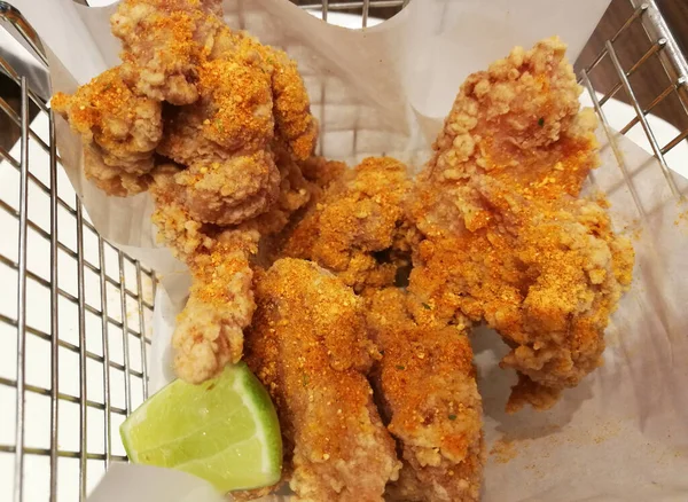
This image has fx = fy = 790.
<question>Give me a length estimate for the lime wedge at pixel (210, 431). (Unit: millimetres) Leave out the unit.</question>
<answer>46</answer>
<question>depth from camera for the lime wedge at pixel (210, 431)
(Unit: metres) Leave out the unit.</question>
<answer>0.228</answer>
